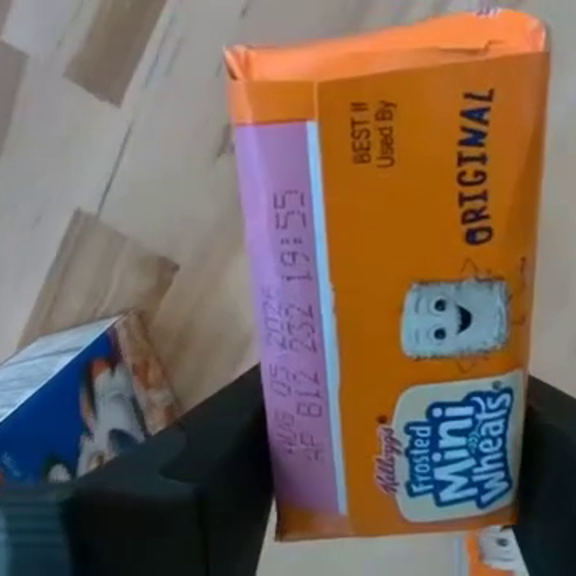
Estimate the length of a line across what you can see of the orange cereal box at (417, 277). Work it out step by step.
True size ≈ 3.6 cm
Edges: (255, 295), (535, 264)
Apparent size = √((535 − 255)² + (295 − 264)²) = 282 px
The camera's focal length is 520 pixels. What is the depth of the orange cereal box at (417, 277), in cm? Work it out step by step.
Depth = focal length × true size / apparent size = 520 × 3.6 / 282 = 6.6 cm
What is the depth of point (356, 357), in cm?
6.7
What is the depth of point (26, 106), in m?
0.181
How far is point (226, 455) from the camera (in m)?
0.066
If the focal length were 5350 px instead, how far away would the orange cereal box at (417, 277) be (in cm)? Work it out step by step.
Depth = focal length × true size / apparent size = 5350 × 3.6 / 282 = 68.3 cm
